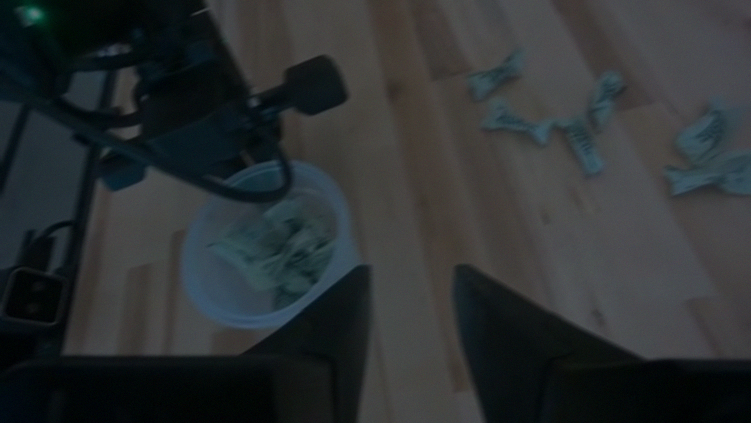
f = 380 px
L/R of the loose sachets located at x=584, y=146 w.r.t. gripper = right
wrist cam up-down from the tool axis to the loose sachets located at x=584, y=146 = 0.3 cm up
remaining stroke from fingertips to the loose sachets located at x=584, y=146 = 19.2 cm
